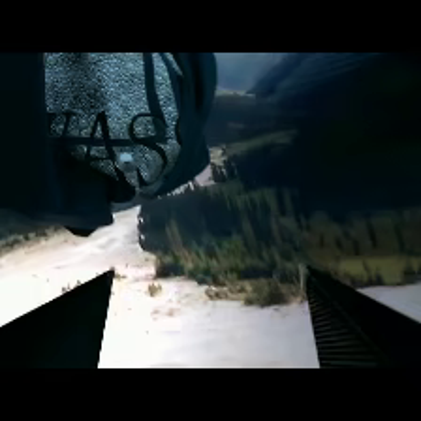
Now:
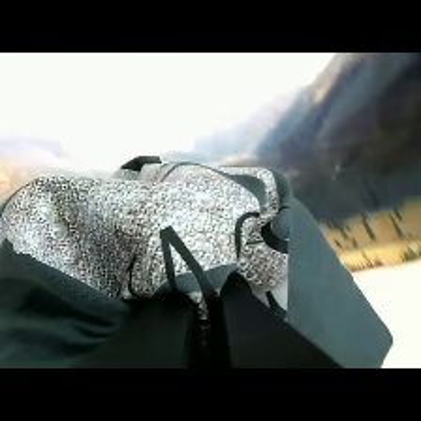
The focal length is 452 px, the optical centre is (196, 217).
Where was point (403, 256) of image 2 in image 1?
[404, 272]
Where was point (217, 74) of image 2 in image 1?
out of view
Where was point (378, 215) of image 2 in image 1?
[388, 216]
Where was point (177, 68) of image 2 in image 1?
out of view
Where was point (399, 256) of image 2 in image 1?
[400, 271]
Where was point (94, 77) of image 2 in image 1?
out of view
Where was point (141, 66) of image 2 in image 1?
out of view
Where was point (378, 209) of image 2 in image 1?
[390, 209]
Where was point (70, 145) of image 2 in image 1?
out of view
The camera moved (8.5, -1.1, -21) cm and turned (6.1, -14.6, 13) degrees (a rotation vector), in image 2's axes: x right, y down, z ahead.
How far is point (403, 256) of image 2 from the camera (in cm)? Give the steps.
Same point in image 1: (404, 272)
Lens distortion: small
Without the rotation = (404, 272) rotated by (-6.1, 14.6, -13) degrees = (585, 263)
Parallax in x = 585 - 403 = 182 px
Pixels from centre = 585 - 196 = 389 px
Depth = (focal length * move right - pixels from centre * move ahead) / parallax = (452 * 8.5 - 389 * (-21)) / 182 = (3842 - (-8169)) / 182 = 12011 / 182 = 66.0 cm
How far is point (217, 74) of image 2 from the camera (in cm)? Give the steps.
Same point in image 1: out of view, so can't triangulate
Depth by eye: about 69.5 cm
